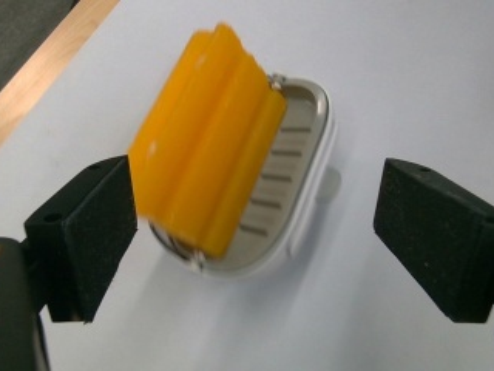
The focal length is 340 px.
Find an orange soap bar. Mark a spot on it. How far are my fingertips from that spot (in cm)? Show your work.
Where the fingertips would meet: at (248, 171), depth ≈ 10.8 cm
Orange soap bar: at (199, 149), depth ≈ 18.5 cm
Forward = object depth - fingertip depth = 18.5 - 10.8 = 7.7 cm
Right of the fingertips ≈ -2.3 cm
Down from the fingertips ≈ -1.5 cm
Total distance = sqrt(forward^2 + right^2 + down^2) = sqrt(7.7^2 + (-2.3)^2 + (-1.5)^2) = 8.2 cm
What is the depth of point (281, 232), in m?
0.183
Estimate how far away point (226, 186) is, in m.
0.192
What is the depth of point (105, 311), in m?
0.218
